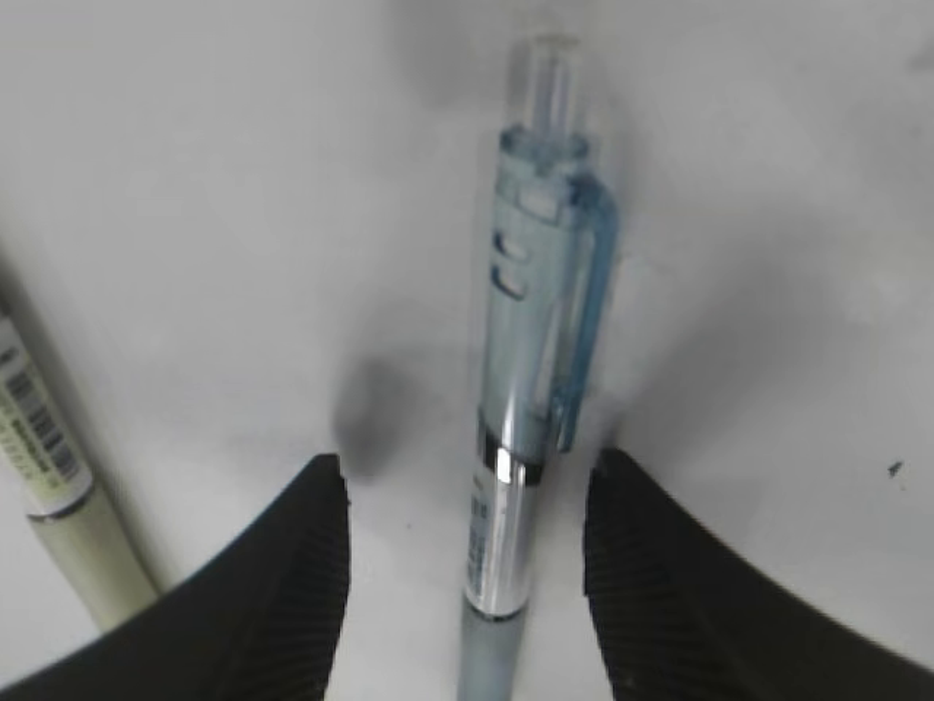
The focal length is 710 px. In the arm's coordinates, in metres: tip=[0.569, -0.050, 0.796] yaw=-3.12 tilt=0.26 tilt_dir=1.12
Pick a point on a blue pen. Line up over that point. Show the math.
Blue pen: at (524, 468)
Spot straight below the gripper: (462, 473)
Offset right in the image ≈ 0.010 m
Offset up in the image ≈ 0.009 m
Image right, in the arm's axes = (cos(yaw), sin(yaw)) = (cos(-3.12), sin(-3.12)) = (-1.000, -0.022)
Image up, in the arm's axes = (-sin(yaw), cos(yaw)) = (0.022, -1.000)
Move = offset right × image right + offset up × image up = 0.010 × (-1.000, -0.022) + 0.009 × (0.022, -1.000) = (-0.010, -0.009) m
New position = tip + move = (0.569, -0.050) + (-0.010, -0.009) = (0.559, -0.059) m
Length of the move = √((-0.010)² + (-0.009)²) = 0.013 m
Lined up already (within 0.02 m)? 0.013 < 0.02, so yes
